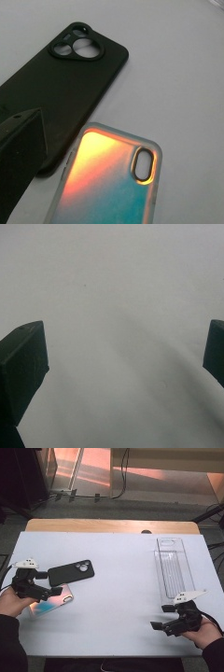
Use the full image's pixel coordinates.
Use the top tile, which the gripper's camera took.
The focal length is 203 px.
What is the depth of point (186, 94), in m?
0.236
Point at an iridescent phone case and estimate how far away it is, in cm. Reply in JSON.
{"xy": [106, 186], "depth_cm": 16.2}
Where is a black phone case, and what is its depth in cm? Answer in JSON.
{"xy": [43, 91], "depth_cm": 17.8}
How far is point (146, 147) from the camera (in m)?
0.188
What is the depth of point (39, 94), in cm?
17.6
